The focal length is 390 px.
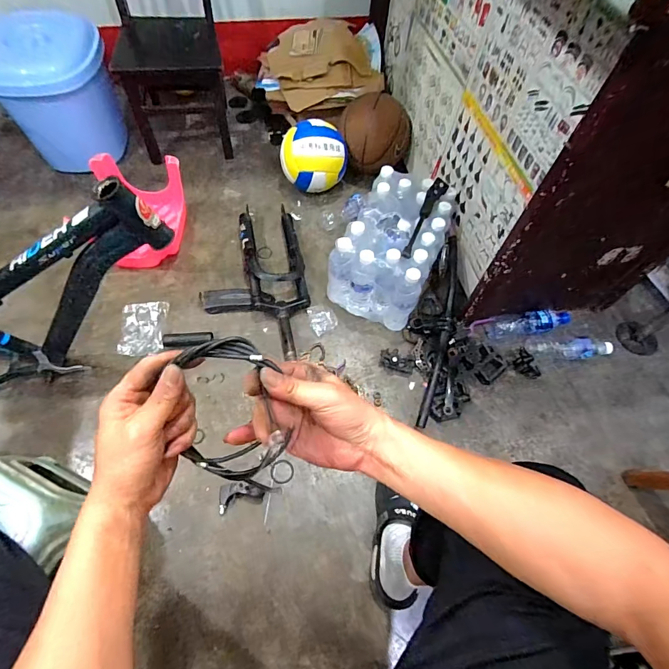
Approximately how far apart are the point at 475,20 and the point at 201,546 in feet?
4.135

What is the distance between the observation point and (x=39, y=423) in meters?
0.891

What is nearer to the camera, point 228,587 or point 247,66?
point 228,587

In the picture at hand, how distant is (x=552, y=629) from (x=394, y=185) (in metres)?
0.955

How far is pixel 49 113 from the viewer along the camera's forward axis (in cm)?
113.1

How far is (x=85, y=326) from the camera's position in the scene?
1.022 meters

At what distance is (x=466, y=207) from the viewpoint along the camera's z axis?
3.304 feet

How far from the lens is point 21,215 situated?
3.934ft

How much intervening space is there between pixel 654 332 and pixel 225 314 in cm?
118.0

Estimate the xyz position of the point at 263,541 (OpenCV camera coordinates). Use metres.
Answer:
(-0.144, 0.420, 0.781)

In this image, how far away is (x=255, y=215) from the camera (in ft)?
3.958

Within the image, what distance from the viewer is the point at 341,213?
4.052 ft

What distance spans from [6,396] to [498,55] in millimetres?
1330

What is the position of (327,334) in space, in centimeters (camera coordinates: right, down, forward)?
(-1.9, -0.1, 102.1)

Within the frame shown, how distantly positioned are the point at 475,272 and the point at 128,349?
917 millimetres

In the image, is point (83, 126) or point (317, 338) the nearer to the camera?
point (317, 338)

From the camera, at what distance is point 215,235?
1178 mm

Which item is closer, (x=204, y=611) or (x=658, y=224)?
(x=204, y=611)

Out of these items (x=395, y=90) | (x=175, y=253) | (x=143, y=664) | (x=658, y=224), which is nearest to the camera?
(x=143, y=664)

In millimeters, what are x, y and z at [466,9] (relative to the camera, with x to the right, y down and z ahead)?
(299, -738, 873)

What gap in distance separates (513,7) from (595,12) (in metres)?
0.218

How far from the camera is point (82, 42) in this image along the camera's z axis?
1.091m

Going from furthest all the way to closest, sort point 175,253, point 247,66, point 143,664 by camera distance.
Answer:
point 247,66 > point 175,253 > point 143,664
